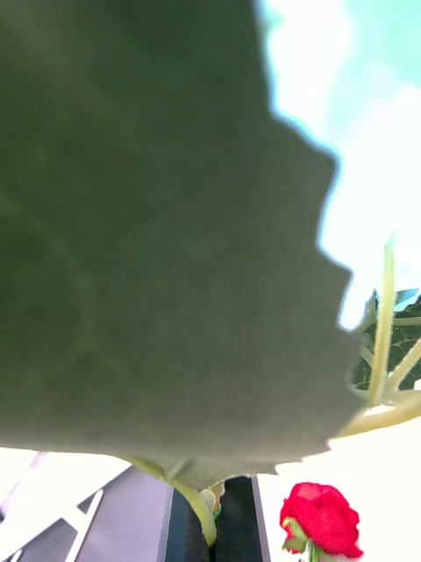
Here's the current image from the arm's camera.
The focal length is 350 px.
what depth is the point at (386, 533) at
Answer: 35.9 cm.
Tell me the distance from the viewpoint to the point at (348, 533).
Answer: 36.9 cm.
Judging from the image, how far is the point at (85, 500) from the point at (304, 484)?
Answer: 319.0 cm.
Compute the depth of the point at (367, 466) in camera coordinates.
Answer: 43.5 cm.
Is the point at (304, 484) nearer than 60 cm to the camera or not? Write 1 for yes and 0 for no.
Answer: 1
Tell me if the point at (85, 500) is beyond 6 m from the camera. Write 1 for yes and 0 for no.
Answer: 0
